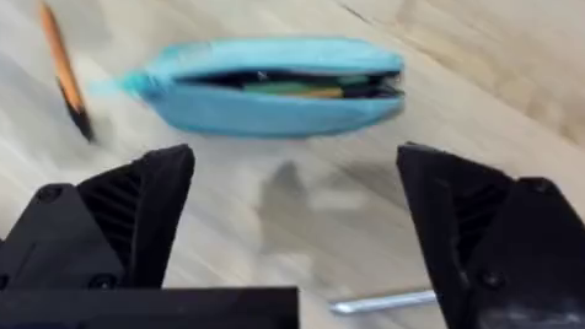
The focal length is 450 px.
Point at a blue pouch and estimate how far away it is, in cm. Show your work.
Location: (277, 87)
Opposite edges: (261, 38), (261, 136)
Apparent size = 136 − 38 = 98 px
Physical size ≈ 8.9 cm
Distance = focal length × physical size / apparent size = 450 × 8.9 / 98 = 40.9 cm
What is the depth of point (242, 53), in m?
0.357
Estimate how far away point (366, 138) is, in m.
0.426
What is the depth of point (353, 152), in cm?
42.6
